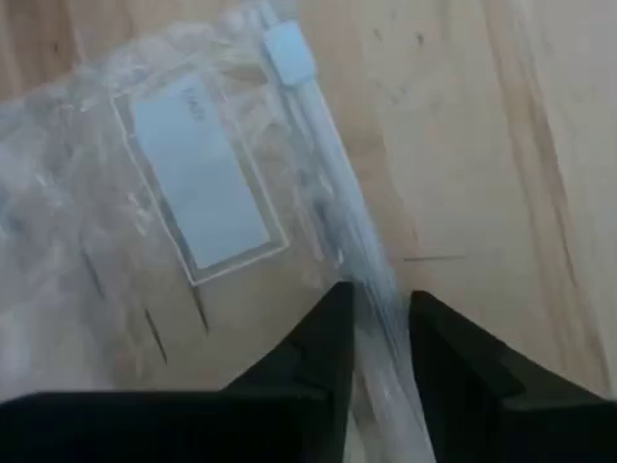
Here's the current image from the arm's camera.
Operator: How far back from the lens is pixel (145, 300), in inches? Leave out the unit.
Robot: 4.3
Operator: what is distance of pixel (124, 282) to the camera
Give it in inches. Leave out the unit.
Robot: 4.3
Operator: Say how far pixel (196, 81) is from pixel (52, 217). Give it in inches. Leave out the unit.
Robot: 2.0
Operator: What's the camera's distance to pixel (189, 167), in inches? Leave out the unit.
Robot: 4.3
